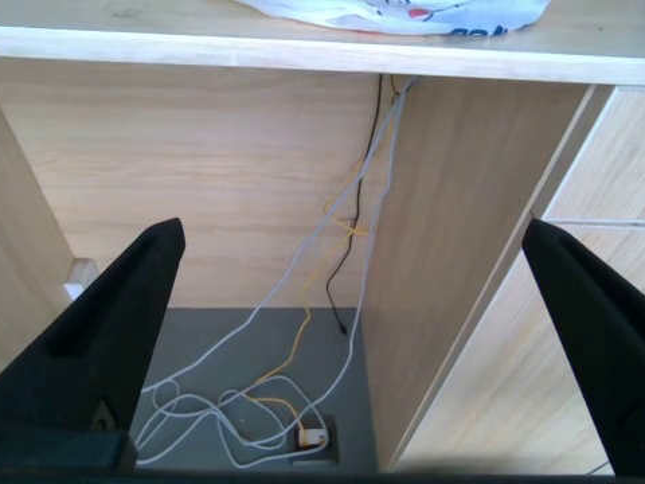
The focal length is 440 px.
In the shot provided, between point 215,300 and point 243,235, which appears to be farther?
point 215,300

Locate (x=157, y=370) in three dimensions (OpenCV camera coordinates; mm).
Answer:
(-415, 325, 1142)

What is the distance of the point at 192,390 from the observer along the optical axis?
1.100 meters

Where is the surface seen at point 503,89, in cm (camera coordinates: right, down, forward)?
(18.1, -15.3, 45.3)

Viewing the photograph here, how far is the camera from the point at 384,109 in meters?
0.832

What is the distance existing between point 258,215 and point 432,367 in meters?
0.540

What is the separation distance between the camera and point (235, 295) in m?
1.234

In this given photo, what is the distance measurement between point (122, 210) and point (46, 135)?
0.211m

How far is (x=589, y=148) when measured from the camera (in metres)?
0.334

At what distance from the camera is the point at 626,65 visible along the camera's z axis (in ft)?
0.937

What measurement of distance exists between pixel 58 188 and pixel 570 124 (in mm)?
970

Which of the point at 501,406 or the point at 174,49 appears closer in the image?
the point at 174,49

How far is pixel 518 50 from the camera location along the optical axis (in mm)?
280

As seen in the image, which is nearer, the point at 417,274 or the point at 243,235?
the point at 417,274

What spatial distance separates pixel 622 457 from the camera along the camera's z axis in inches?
3.42

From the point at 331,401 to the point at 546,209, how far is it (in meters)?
0.845

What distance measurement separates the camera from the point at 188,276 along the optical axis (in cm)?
117.6

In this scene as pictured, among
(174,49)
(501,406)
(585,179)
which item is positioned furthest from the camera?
(501,406)

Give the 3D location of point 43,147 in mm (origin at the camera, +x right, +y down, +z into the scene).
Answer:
(-544, -185, 889)

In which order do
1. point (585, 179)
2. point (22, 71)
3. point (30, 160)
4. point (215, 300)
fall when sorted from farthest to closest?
1. point (215, 300)
2. point (30, 160)
3. point (22, 71)
4. point (585, 179)

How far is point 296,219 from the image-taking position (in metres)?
1.039

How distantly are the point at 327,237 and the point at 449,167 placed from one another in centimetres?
51.3

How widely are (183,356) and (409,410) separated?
63.9 centimetres
